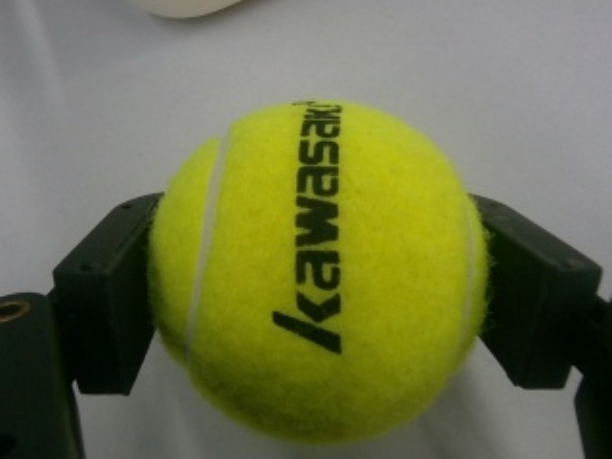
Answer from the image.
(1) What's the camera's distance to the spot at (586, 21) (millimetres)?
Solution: 159 mm.
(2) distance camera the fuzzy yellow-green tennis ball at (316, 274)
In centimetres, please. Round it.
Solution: 6 cm.
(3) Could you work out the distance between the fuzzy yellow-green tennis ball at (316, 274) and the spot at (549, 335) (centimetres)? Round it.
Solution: 4 cm.
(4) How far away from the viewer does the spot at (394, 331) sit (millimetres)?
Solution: 65 mm.
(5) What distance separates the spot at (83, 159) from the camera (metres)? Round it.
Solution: 0.14 m.
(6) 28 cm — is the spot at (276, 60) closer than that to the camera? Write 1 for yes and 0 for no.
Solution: 1
